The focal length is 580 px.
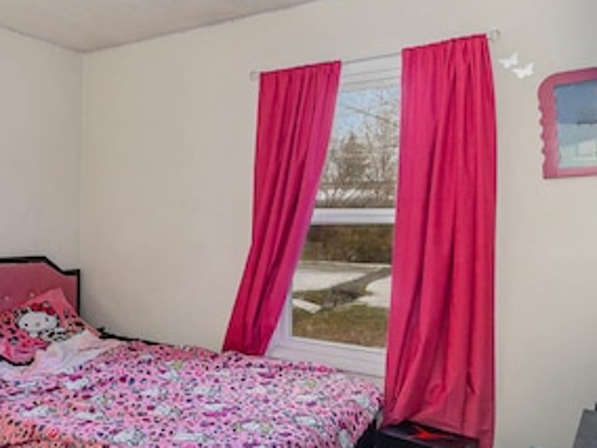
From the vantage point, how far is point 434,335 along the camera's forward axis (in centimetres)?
273

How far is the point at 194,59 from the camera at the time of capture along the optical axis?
11.3ft

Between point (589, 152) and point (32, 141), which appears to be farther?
point (32, 141)

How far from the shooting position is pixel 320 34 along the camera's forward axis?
313 cm

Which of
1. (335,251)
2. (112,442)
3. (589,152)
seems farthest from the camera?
(335,251)

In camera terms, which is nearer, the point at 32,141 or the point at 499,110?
the point at 499,110

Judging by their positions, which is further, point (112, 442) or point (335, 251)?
point (335, 251)

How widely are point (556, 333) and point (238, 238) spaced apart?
5.05ft

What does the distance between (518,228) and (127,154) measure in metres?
2.25

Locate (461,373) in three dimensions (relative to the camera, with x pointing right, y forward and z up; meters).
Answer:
(0.66, 2.67, -0.64)

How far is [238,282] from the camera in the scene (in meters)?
3.27

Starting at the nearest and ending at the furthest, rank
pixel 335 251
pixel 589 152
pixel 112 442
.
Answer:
1. pixel 112 442
2. pixel 589 152
3. pixel 335 251

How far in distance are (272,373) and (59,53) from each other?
8.14ft

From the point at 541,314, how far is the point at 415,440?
74cm

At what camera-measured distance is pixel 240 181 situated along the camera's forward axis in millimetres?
3291

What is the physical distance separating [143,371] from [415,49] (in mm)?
1949

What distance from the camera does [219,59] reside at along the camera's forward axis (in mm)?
3374

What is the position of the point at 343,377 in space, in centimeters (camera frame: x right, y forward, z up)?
(18, 278, -72)

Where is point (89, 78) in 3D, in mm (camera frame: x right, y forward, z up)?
(-1432, 3809, 992)

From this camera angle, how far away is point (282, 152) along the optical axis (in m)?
3.10

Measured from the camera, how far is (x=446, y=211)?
2.76 m

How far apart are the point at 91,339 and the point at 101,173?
1.22 m

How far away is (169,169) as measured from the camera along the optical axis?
3.50 m
